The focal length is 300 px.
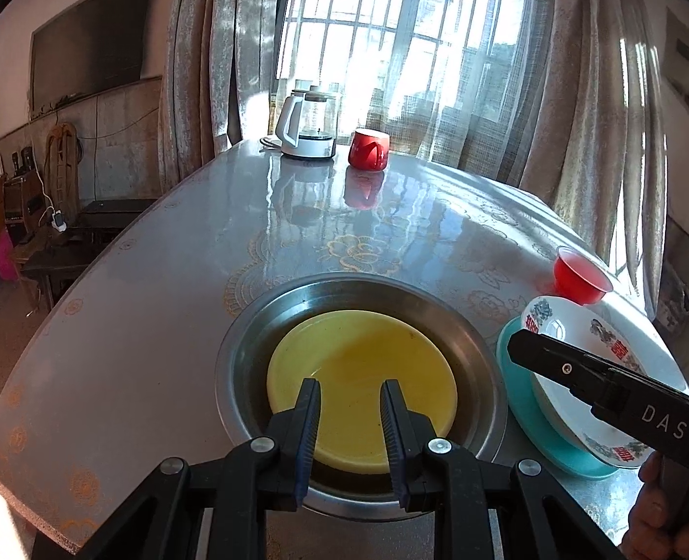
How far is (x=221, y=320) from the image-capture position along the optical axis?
24.6cm

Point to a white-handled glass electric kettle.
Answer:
[306, 121]

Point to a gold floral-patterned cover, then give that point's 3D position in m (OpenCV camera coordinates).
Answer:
[154,309], at (-0.179, 0.024, 0.243)

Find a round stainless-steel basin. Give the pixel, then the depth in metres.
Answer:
[479, 358], 0.186 metres

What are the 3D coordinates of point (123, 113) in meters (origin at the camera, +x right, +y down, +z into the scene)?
(-1.050, -0.828, 0.987)

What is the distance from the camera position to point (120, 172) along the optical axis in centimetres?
115.5

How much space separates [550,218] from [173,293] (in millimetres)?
896

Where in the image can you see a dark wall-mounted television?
[86,58]

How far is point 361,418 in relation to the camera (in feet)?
0.59

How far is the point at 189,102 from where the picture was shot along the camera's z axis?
91.5 cm

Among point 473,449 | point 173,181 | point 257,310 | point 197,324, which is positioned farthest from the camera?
point 173,181

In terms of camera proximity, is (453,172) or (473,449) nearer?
(473,449)

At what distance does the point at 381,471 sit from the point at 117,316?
0.865 feet

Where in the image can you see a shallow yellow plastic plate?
(360, 358)

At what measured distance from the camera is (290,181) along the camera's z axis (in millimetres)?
536

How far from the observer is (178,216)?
38.7 centimetres

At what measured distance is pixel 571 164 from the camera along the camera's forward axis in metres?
0.82

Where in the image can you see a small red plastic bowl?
(580, 278)

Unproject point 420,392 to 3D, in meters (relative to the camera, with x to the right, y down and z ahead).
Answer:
(0.050, 0.074, 0.185)

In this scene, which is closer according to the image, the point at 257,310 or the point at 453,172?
the point at 257,310

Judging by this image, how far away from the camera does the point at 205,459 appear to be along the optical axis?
0.492 ft

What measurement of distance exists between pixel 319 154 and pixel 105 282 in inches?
20.79

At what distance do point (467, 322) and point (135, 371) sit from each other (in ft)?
0.85
